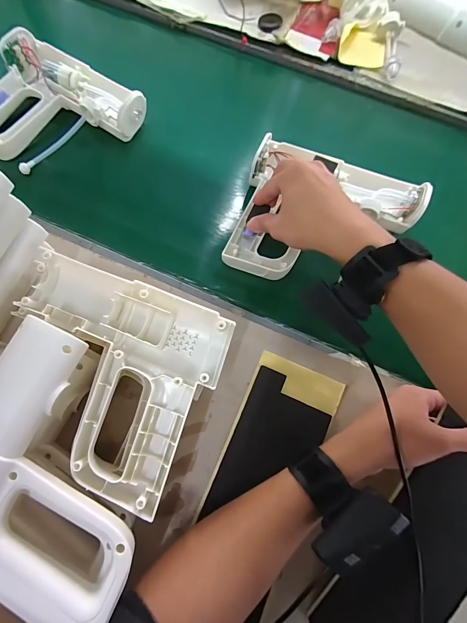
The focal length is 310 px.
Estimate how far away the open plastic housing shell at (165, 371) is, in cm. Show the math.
Opposite edges: (166, 290), (78, 484)
Actual size ≈ 19.7 cm
Size in the image = √((166 - 78)² + (484 - 290)²) = 213 px
Distance = focal length × actual size / size in the image = 310 × 19.7 / 213 = 28.7 cm
